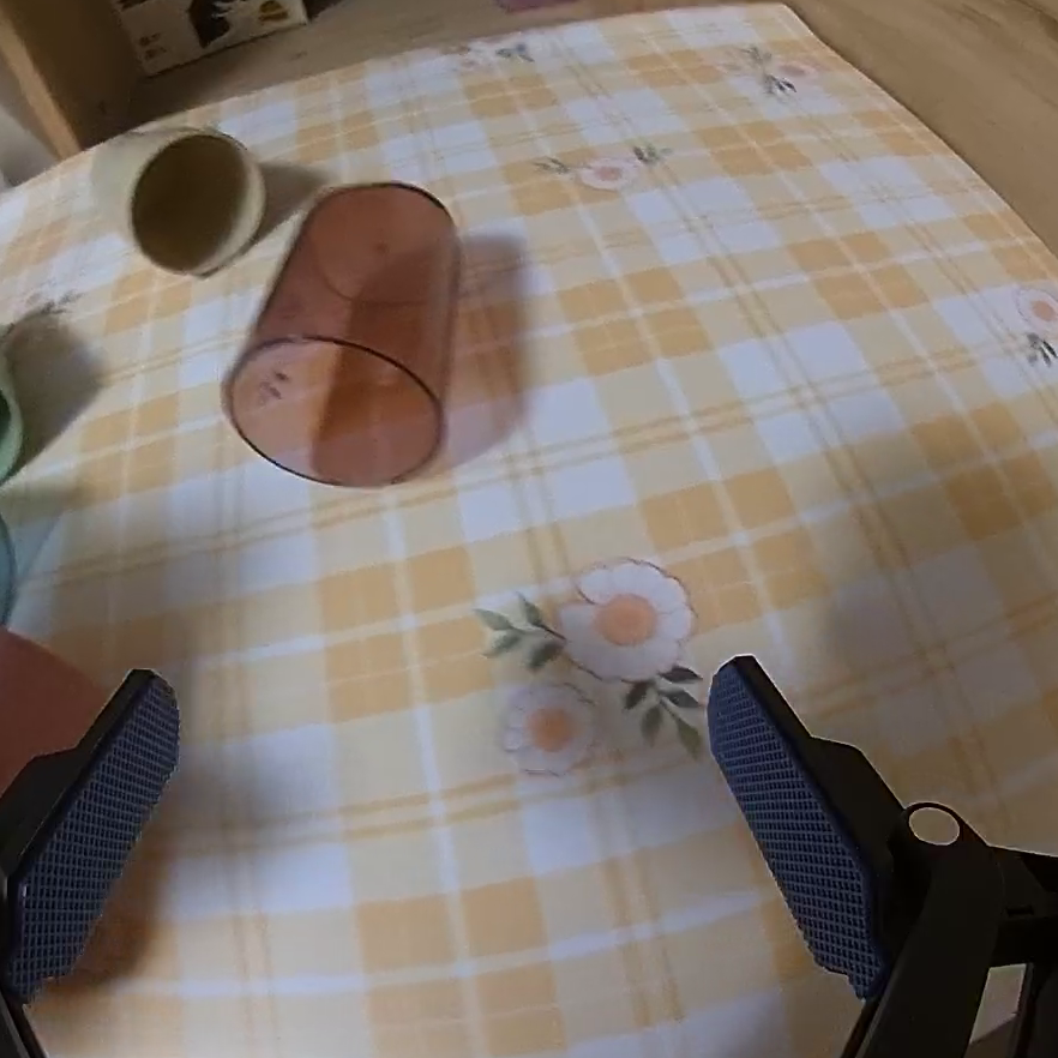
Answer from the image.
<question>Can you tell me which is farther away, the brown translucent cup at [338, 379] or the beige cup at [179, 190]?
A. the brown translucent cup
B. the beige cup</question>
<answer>B. the beige cup</answer>
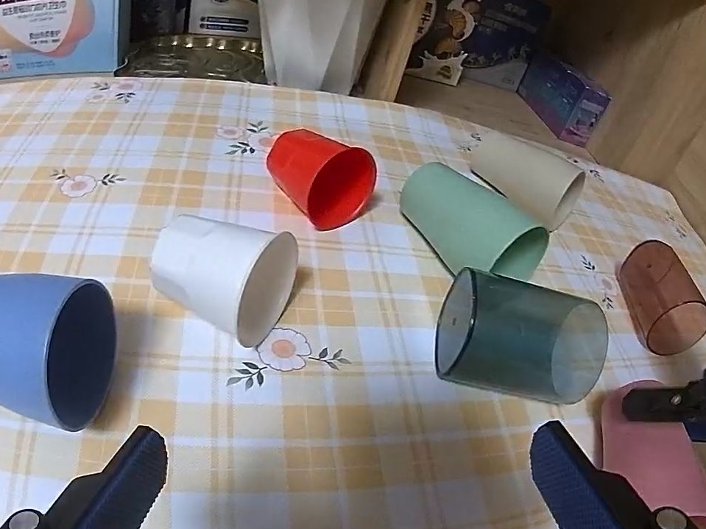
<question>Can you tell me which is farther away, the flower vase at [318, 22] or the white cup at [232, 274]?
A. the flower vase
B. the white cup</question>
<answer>A. the flower vase</answer>
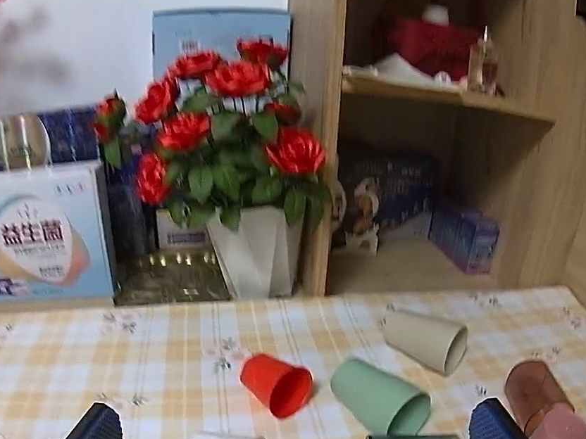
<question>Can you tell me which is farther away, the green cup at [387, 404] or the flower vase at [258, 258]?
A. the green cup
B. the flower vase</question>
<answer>B. the flower vase</answer>
